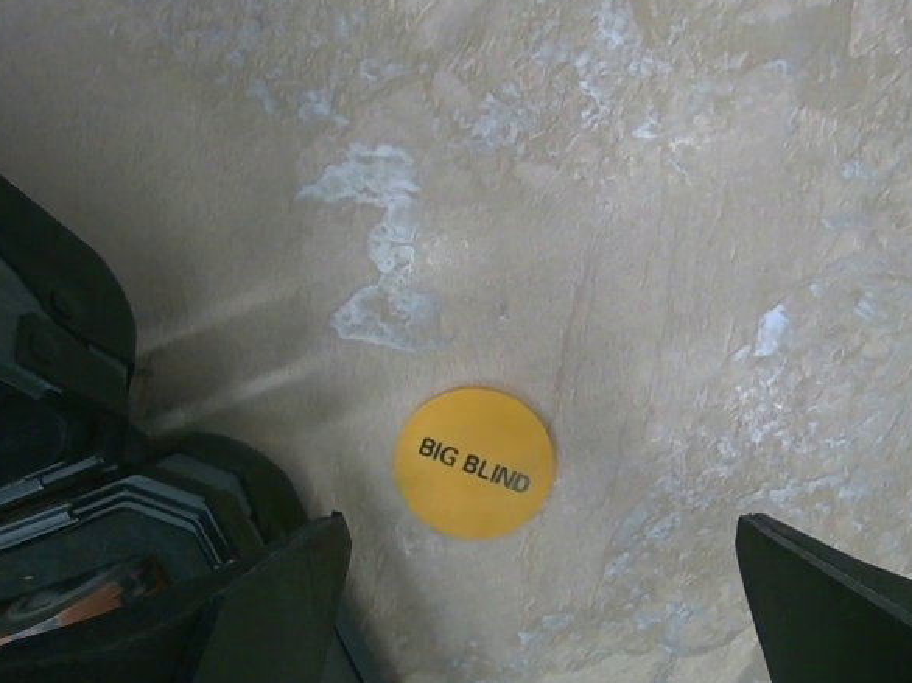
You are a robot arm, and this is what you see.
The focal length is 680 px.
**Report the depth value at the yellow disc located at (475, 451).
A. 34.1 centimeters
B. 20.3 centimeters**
B.

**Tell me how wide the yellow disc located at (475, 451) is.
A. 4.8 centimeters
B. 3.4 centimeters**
A.

